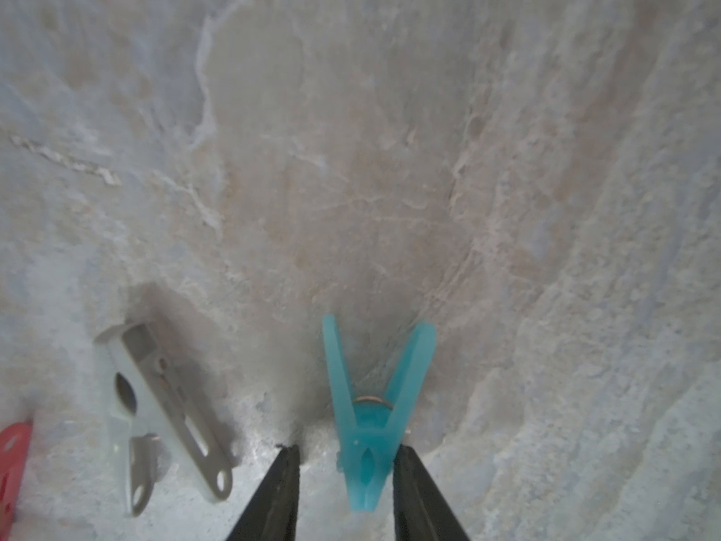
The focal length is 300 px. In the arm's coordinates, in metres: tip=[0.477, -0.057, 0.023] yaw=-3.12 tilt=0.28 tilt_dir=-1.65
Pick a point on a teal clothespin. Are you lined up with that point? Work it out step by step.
Teal clothespin: at (371, 411)
Where the gripper would land: (347, 460)
Gap right in the picture ~ 0.006 m
Gap up in the picture ~ 0.018 m
Picture right, in the arm's axes = (cos(yaw), sin(yaw)) = (cos(-3.12), sin(-3.12)) = (-1.000, -0.022)
Picture up, in the arm's axes = (-sin(yaw), cos(yaw)) = (0.022, -1.000)
Move = gap right * picture right + gap up * picture up = 0.006 * (-1.000, -0.022) + 0.018 * (0.022, -1.000) = (-0.006, -0.018) m
Target = tip + move = (0.477, -0.057) + (-0.006, -0.018) = (0.471, -0.075) m
Length of the move = sqrt((-0.006)**2 + (-0.018)**2) = 0.019 m
Lined up (within 0.02 m)? 0.019 < 0.02, so yes
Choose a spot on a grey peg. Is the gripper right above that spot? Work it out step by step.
Grey peg: at (160, 411)
Where the gripper would land: (347, 460)
Gap right in the picture ~ -0.052 m
Gap up in the picture ~ 0.021 m
Picture right, in the arm's axes = (cos(yaw), sin(yaw)) = (cos(-3.12), sin(-3.12)) = (-1.000, -0.022)
Picture up, in the arm's axes = (-sin(yaw), cos(yaw)) = (0.022, -1.000)
Move = gap right * picture right + gap up * picture up = -0.052 * (-1.000, -0.022) + 0.021 * (0.022, -1.000) = (0.052, -0.020) m
Target = tip + move = (0.477, -0.057) + (0.052, -0.020) = (0.529, -0.077) m
Length of the move = sqrt(0.052**2 + (-0.020)**2) = 0.056 m
Lined up (within 0.02 m)? 0.056 >= 0.02, so no
